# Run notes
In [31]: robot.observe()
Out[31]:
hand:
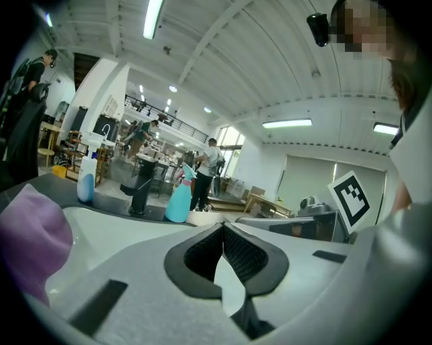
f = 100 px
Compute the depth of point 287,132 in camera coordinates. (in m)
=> 2.8 meters
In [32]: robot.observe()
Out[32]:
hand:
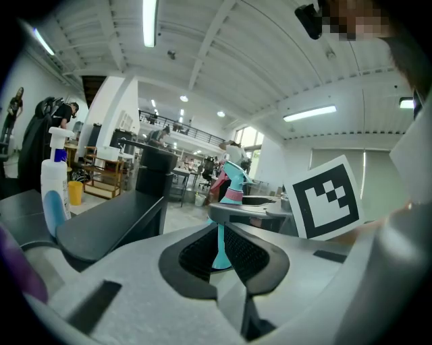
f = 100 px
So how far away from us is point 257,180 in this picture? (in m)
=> 4.3 meters
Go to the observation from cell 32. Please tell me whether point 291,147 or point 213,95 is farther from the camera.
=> point 291,147
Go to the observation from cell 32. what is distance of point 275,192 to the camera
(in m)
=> 3.7 meters
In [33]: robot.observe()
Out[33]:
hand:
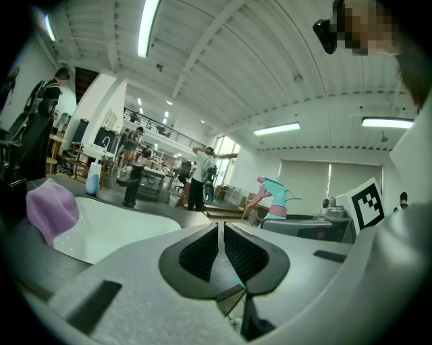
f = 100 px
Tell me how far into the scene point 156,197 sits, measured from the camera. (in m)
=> 2.2 meters
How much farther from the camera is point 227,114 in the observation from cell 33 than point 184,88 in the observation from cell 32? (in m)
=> 0.7 meters
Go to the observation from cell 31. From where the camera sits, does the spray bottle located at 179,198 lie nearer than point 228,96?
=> yes
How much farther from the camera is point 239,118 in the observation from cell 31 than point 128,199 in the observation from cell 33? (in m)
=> 2.5 meters
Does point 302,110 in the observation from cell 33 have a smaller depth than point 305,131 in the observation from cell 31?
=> yes
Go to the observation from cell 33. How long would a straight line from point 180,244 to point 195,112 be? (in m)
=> 3.2 meters
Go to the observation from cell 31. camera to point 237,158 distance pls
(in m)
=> 5.0 meters
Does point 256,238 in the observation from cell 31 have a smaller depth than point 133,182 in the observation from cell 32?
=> yes
